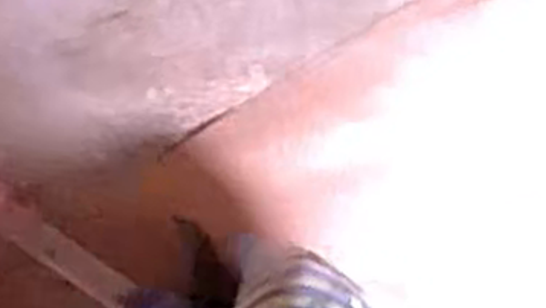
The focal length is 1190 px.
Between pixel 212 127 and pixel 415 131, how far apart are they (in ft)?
0.272

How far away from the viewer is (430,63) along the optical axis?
490 mm

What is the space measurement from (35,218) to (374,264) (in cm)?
13.7

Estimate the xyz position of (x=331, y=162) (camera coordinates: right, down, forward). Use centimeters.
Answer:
(2.3, 0.3, 47.7)

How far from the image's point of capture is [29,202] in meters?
0.446

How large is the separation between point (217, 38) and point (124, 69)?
4.0 centimetres

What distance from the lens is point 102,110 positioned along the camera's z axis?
460 millimetres

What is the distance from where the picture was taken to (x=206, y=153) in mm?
469

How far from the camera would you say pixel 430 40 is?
491mm

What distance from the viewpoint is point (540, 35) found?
19.76 inches

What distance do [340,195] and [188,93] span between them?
73mm

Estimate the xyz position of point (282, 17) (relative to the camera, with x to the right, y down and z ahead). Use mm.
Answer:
(4, -55, 480)

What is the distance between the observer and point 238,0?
47.7 cm

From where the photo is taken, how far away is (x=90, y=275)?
0.455 meters

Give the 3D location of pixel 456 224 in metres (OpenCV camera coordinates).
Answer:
(0.076, 0.029, 0.492)

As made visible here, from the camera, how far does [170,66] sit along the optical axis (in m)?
0.469

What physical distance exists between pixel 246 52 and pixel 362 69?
0.047 meters
